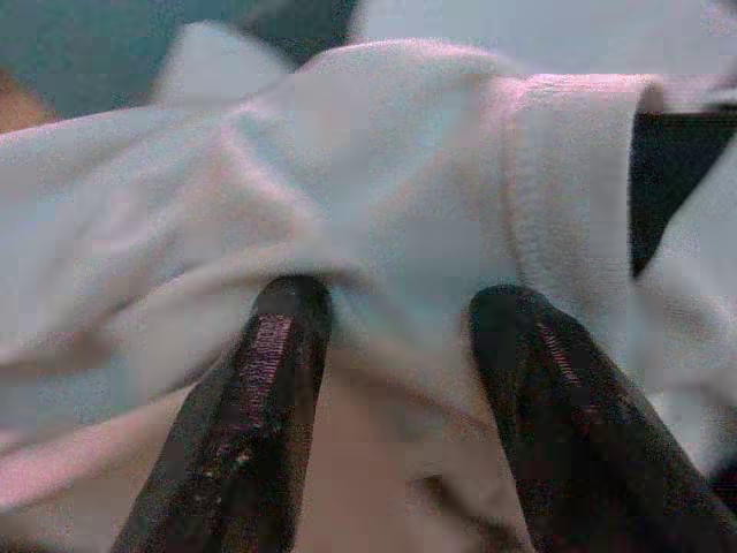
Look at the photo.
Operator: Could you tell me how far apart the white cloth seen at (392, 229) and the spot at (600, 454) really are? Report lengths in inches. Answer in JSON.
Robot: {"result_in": 2.3}
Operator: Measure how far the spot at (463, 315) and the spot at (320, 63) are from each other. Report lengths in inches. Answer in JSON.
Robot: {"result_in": 2.7}
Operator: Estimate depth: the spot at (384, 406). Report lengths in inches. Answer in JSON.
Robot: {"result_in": 4.2}
